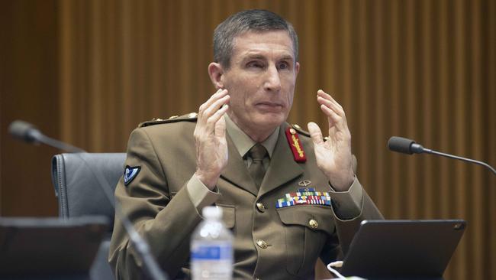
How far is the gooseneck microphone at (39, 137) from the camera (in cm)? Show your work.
Opposite edges: (10, 123), (84, 152)
Physical span parallel to the image plane ≈ 16.8 cm
Apparent span = sqrt((84 - 10)^2 + (152 - 123)^2) = 79 px
Focal length ≈ 3330 px
Distance from the camera = focal length * physical span / apparent span = 3330 * 16.8 / 79 = 708.2 cm
